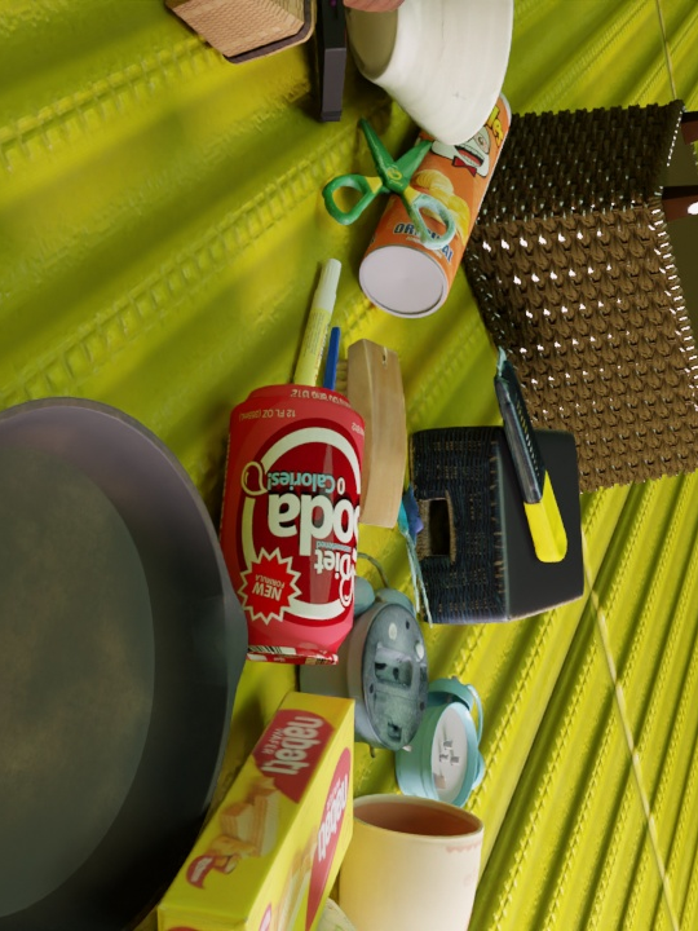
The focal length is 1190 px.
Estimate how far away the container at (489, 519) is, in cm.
92.3
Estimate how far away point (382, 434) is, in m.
0.741
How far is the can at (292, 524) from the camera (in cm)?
63.9
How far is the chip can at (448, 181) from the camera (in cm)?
86.0
